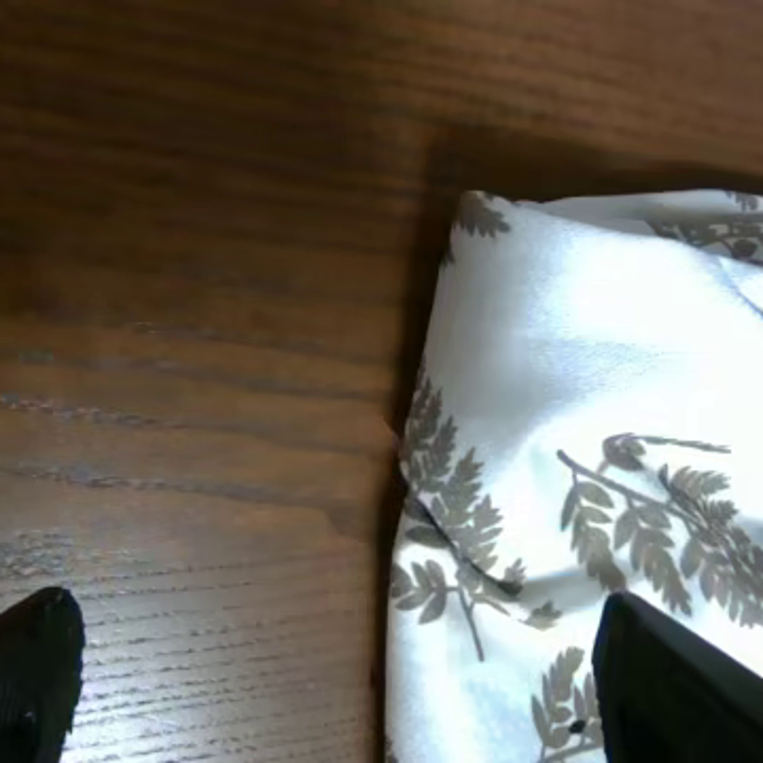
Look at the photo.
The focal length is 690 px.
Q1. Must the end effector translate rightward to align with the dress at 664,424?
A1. yes

